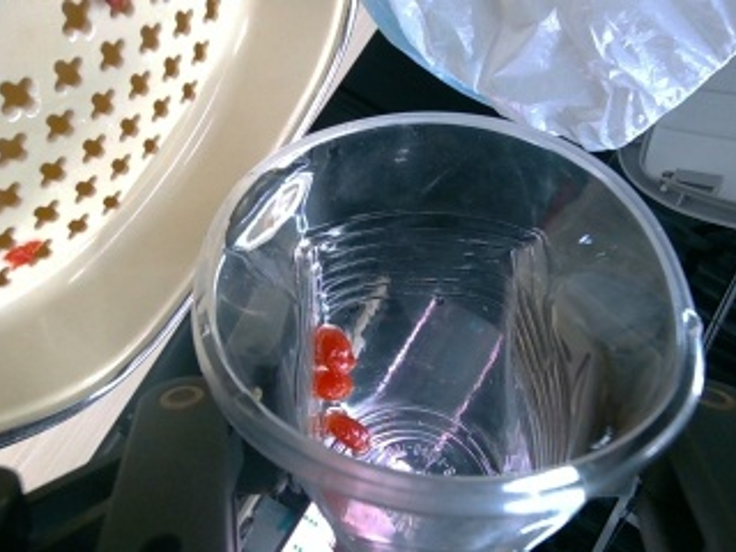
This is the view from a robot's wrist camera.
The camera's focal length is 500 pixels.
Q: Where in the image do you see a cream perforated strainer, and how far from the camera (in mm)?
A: (x=31, y=173), 107 mm
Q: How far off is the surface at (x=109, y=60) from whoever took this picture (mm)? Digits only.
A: 108
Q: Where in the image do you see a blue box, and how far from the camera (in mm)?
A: not in this picture
